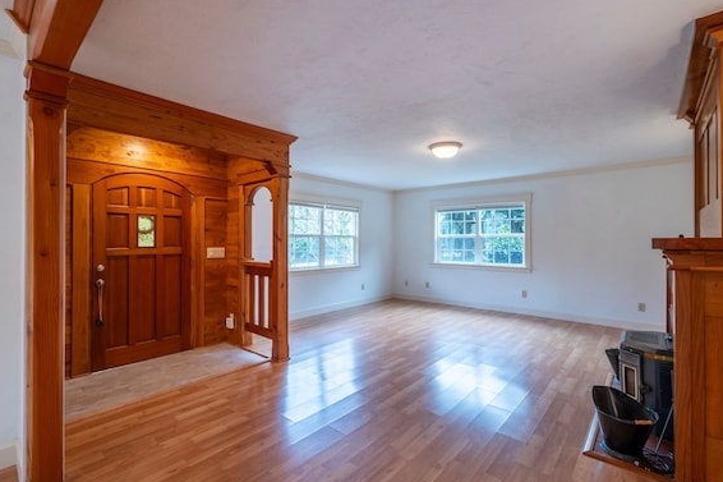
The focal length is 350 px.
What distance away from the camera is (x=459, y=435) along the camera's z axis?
7.67ft

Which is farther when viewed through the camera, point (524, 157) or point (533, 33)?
point (524, 157)

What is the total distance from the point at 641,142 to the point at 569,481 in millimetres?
3763

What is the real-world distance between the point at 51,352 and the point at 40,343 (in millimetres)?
71

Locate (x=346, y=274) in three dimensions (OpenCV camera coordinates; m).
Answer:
(-0.27, 0.62, 6.68)

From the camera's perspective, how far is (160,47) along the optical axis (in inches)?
81.4

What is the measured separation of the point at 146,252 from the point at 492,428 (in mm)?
3694

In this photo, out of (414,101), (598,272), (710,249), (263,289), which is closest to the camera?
(710,249)

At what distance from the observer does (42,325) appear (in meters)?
1.79

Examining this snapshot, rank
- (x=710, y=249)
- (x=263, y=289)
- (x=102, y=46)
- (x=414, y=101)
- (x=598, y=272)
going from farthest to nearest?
(x=598, y=272) → (x=263, y=289) → (x=414, y=101) → (x=102, y=46) → (x=710, y=249)

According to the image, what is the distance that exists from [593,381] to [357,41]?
11.3ft

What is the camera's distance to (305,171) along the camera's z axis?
575cm

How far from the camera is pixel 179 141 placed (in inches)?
117

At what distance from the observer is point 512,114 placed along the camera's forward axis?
3.04 meters

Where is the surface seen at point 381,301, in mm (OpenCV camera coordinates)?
(424, 1253, 7383)

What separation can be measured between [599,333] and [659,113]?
9.96 feet

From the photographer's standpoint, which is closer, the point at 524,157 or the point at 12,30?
the point at 12,30

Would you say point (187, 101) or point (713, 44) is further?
point (187, 101)

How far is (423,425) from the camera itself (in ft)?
8.10

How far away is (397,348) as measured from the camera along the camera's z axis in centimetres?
419

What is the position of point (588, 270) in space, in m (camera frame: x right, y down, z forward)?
(3.50, 0.45, 5.34)

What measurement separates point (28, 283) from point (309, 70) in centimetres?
195

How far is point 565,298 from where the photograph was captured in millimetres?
5561
